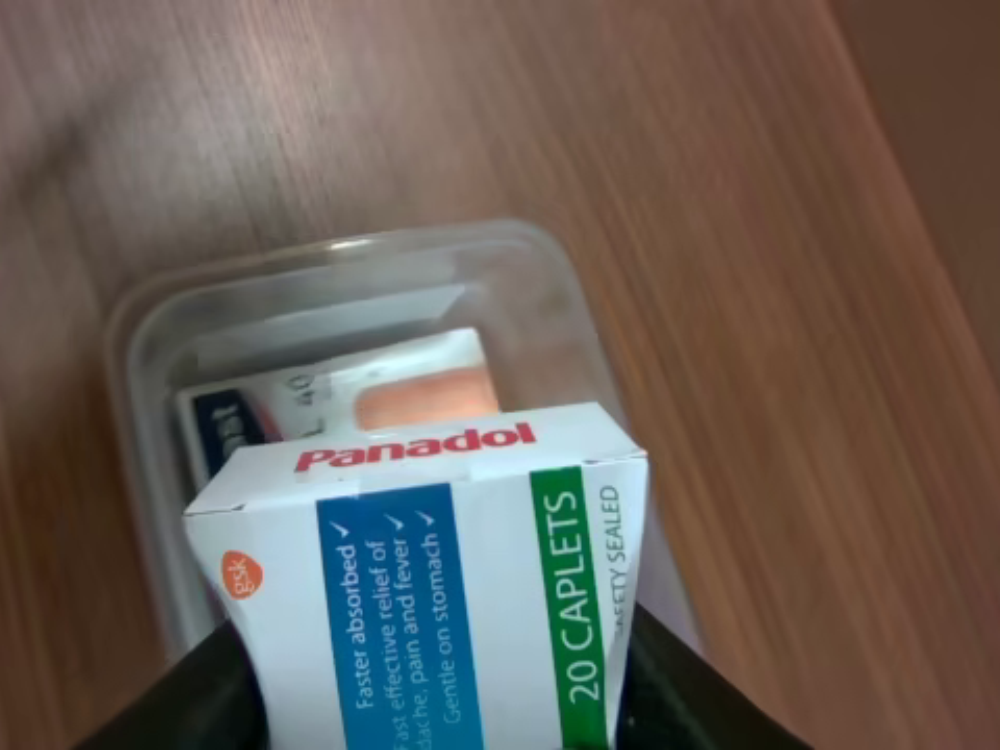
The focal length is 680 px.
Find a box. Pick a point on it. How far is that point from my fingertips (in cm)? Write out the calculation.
Where the fingertips would meet: at (457, 620), depth ≈ 9.5 cm
Box: at (419, 551), depth ≈ 7.3 cm
Ahead = object depth - fingertip depth = 7.3 - 9.5 = -2.2 cm
Right of the fingertips ≈ -0.4 cm
Down from the fingertips ≈ -1.6 cm
Distance = √(ahead² + right² + down²) = √((-2.2)² + (-0.4)² + (-1.6)²) = 2.7 cm
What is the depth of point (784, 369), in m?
0.363
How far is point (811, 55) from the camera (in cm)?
43.1
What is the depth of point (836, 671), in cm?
32.9
